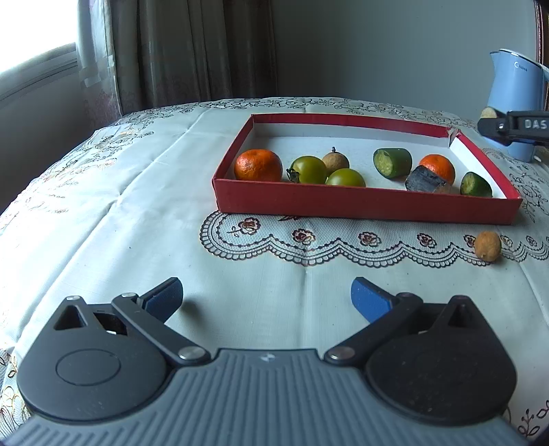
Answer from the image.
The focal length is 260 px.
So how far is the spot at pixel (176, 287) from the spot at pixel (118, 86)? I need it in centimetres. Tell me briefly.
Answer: Around 70.3 centimeters.
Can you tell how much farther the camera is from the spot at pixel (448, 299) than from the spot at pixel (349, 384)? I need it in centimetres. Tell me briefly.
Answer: About 8.9 centimeters further away.
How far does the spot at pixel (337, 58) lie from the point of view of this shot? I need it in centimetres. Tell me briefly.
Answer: About 98.5 centimeters.
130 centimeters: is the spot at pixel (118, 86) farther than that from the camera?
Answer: No
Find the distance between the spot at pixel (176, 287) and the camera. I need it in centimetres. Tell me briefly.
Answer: About 13.2 centimeters.
